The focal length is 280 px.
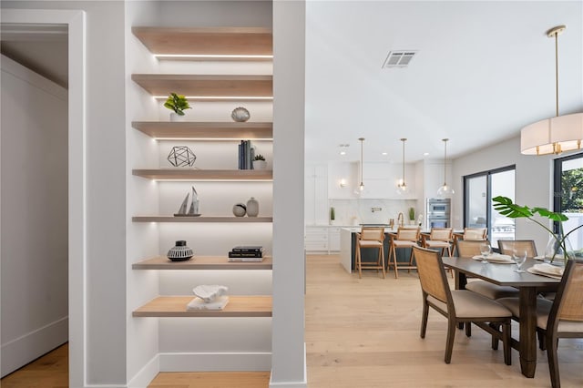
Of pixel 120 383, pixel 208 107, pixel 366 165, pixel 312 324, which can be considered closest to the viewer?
pixel 120 383

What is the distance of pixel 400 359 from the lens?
237cm

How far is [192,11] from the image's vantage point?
7.34 ft

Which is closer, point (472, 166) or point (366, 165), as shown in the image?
point (472, 166)

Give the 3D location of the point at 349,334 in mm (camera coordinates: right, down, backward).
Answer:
(577, 1405, -2832)

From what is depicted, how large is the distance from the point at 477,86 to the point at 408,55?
4.33 feet

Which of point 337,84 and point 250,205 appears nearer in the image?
point 250,205

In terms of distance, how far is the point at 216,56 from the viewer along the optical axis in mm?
2283

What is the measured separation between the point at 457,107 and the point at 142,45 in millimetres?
4139

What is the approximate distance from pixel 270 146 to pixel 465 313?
207 centimetres

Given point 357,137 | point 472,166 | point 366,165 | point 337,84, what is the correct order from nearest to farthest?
1. point 337,84
2. point 357,137
3. point 472,166
4. point 366,165

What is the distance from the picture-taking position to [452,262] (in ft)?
9.39

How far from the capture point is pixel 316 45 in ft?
9.36

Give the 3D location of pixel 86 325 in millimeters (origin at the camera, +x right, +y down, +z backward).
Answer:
(-1354, 868, -1870)

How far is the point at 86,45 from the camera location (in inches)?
74.2

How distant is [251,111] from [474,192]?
686 centimetres

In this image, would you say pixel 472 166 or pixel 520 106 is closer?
pixel 520 106

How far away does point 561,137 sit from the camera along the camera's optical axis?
2.22 m

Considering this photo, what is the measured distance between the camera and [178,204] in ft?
7.61

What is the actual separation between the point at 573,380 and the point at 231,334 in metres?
2.56

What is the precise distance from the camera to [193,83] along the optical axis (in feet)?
6.73

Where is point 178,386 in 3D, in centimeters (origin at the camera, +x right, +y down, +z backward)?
(-80, 137, -202)

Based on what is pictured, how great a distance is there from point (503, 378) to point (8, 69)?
4.49 metres
